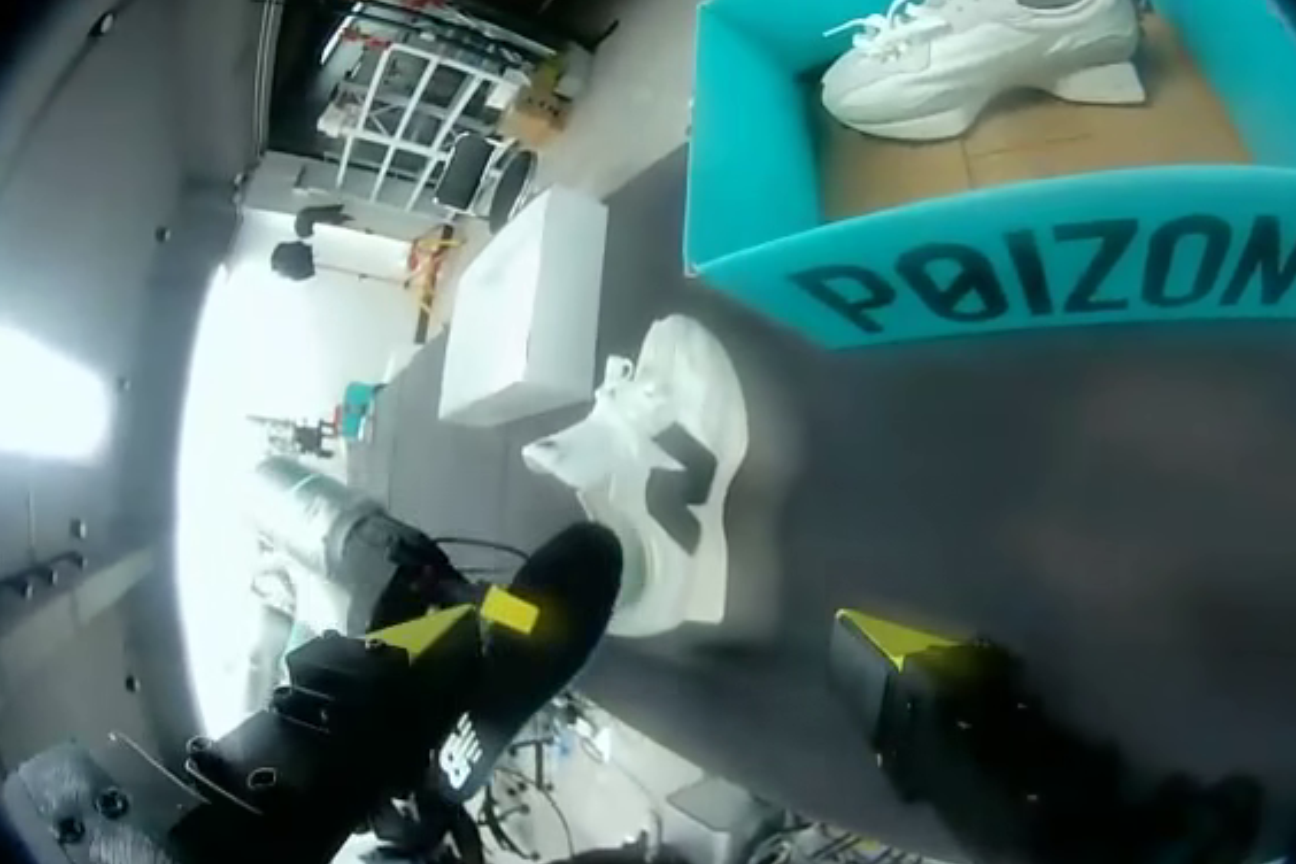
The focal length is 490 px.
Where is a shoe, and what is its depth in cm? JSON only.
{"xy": [667, 460], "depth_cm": 39.2}
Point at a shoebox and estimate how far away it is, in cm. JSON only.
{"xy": [1046, 265], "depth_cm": 16.5}
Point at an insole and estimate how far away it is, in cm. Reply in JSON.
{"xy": [518, 656], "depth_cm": 31.7}
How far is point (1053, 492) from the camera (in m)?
0.224
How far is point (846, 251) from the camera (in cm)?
20.5
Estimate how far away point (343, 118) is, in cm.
266.9
